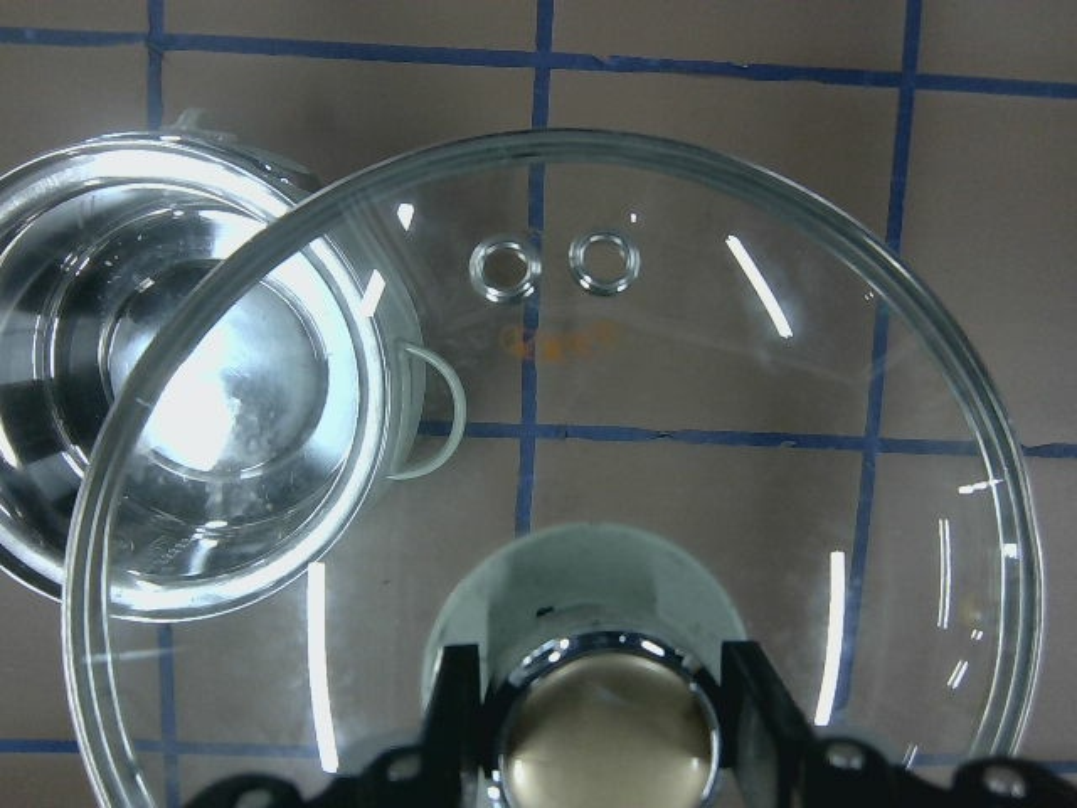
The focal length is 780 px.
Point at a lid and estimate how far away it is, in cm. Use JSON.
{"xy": [697, 361], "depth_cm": 52.1}
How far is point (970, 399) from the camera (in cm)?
19.8
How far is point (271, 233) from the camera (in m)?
0.196
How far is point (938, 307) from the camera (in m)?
0.196
